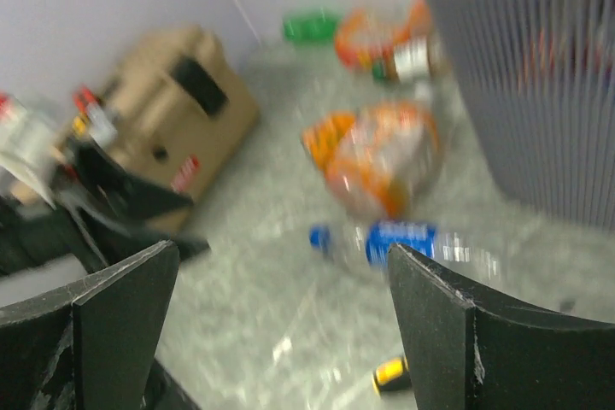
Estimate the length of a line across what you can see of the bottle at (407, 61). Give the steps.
Real size: about 5.6 cm
Opposite edges: (401, 45), (414, 79)
Size in pixels = sqrt((414 - 401)^2 + (79 - 45)^2) = 36 px
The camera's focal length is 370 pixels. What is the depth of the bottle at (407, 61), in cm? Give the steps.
Depth = focal length * real size / size in pixels = 370 * 5.6 / 36 = 57.6 cm
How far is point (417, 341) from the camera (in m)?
0.11
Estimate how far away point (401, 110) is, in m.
0.48
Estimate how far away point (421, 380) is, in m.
0.11
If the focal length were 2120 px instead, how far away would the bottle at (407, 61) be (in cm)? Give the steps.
Depth = focal length * real size / size in pixels = 2120 * 5.6 / 36 = 329.8 cm
